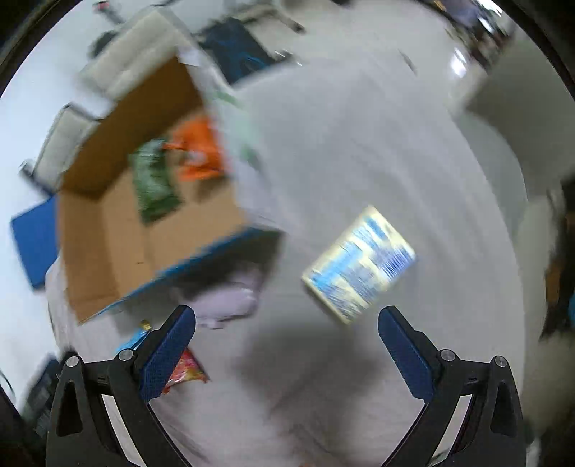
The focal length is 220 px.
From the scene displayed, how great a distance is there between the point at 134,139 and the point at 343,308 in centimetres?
36.1

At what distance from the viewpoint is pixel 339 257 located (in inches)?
7.53

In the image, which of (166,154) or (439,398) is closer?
(439,398)

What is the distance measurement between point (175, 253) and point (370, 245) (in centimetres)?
23.4

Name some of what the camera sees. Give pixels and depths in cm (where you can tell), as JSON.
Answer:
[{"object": "green packet", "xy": [153, 183], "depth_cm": 23.6}, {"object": "blue-and-cream tissue pack", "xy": [359, 262], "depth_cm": 18.7}, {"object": "pale crumpled cloth", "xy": [226, 301], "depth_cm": 22.6}, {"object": "orange packet", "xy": [197, 151], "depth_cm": 20.1}, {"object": "red snack packet", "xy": [181, 374], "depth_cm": 24.8}, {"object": "open cardboard box", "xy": [93, 251]}]

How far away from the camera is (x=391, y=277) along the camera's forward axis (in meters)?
0.18

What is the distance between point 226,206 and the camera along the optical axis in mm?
248

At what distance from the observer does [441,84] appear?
196mm

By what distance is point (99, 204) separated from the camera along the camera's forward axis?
1.021ft

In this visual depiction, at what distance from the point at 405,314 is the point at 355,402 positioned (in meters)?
0.13

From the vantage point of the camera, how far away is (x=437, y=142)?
201mm

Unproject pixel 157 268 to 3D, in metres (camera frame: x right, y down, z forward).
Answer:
(-0.180, 0.035, 0.273)

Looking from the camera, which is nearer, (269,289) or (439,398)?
(439,398)

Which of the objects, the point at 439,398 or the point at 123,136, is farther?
the point at 123,136

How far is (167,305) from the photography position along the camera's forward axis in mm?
267

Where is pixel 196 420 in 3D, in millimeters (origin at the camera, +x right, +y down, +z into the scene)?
(-150, 294, 257)

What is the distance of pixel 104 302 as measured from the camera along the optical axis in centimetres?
26.3

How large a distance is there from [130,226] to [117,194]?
0.08 m
